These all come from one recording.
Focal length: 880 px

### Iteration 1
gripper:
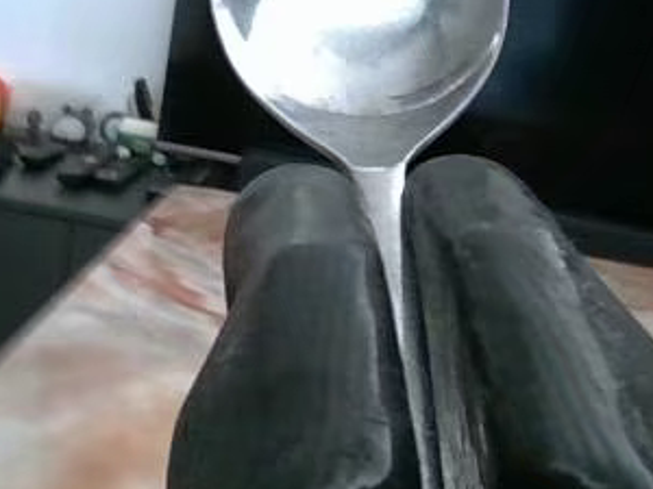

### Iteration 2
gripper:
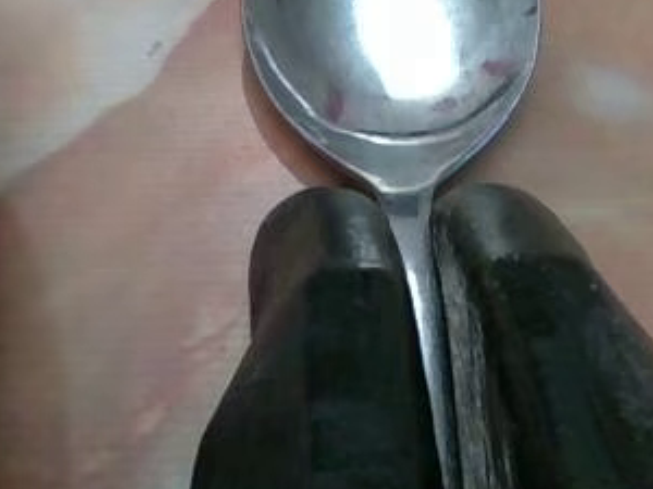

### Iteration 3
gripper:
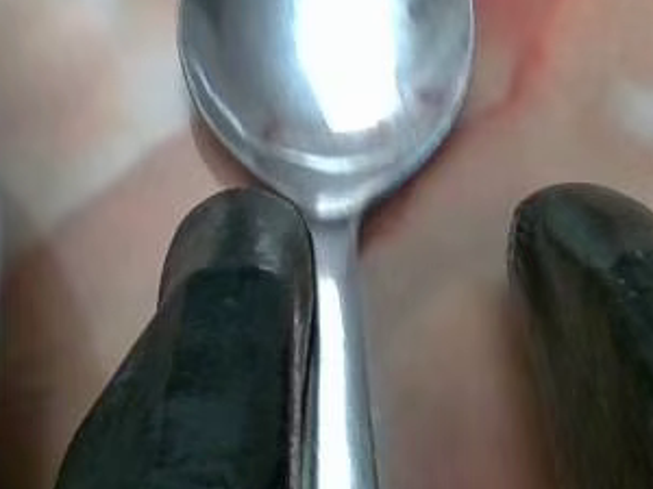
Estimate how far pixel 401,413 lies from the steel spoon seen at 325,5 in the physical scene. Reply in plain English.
Between the steel spoon seen at 325,5 and pixel 401,413, the distance is 53 millimetres.
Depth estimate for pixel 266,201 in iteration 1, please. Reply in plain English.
Along the camera's viewing axis, pixel 266,201 in iteration 1 is 88 millimetres out.
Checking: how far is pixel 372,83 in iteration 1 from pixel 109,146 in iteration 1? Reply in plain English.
The distance separating pixel 372,83 in iteration 1 and pixel 109,146 in iteration 1 is roughly 1418 millimetres.
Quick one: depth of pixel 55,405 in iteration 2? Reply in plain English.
By my estimate, pixel 55,405 in iteration 2 is 95 millimetres from the camera.
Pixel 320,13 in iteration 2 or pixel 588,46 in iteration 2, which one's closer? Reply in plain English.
The nearer to the camera, of pixel 588,46 in iteration 2 and pixel 320,13 in iteration 2, is pixel 320,13 in iteration 2.
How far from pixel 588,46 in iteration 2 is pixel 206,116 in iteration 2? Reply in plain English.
The Euclidean distance from pixel 206,116 in iteration 2 to pixel 588,46 in iteration 2 measures 58 millimetres.
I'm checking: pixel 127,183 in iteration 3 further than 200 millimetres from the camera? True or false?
False.
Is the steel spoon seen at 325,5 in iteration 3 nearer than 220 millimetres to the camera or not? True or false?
True.
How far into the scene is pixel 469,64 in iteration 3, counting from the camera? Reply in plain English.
The scene depth at pixel 469,64 in iteration 3 is 112 millimetres.
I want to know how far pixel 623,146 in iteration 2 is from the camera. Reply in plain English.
The image puts pixel 623,146 in iteration 2 at a depth of 122 millimetres.
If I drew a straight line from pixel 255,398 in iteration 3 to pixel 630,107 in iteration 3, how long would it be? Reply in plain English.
As the crow flies, pixel 255,398 in iteration 3 to pixel 630,107 in iteration 3 is 87 millimetres.
